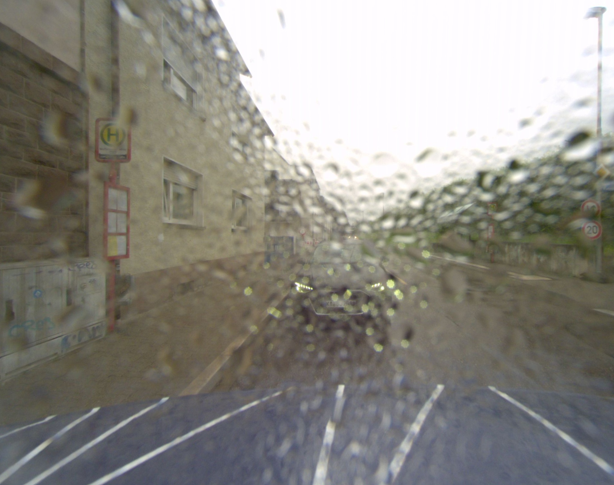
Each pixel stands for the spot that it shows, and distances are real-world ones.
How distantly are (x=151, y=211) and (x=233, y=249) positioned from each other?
444 centimetres

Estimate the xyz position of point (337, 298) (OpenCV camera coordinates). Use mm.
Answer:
(517, 886, 4671)

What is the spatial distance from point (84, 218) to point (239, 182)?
6668 mm

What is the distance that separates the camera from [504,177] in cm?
1546

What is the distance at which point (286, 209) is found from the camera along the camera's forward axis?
29502 millimetres

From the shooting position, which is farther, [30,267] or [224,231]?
[224,231]

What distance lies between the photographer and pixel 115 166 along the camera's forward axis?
440 cm

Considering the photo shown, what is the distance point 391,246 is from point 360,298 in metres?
30.3

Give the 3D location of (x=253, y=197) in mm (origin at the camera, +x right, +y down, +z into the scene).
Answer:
(-2146, -1912, 12677)

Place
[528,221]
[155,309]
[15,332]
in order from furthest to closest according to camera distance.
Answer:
1. [528,221]
2. [155,309]
3. [15,332]

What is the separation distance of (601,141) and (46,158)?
15842 millimetres

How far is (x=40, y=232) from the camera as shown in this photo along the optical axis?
4.00 metres

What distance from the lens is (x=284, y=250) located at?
19926 mm

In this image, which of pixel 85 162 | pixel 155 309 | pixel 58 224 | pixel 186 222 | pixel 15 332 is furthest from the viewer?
pixel 186 222

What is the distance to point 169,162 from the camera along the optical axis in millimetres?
6609

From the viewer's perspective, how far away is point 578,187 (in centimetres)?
1013

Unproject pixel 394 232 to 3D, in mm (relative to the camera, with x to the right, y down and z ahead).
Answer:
(14797, -1683, 47160)

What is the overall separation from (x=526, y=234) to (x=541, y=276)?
6099 mm

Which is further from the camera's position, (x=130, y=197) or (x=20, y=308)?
(x=130, y=197)

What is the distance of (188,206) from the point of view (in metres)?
8.27

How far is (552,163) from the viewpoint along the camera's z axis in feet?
37.4

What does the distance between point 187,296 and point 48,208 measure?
3.86 meters

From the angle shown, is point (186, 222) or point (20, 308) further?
point (186, 222)
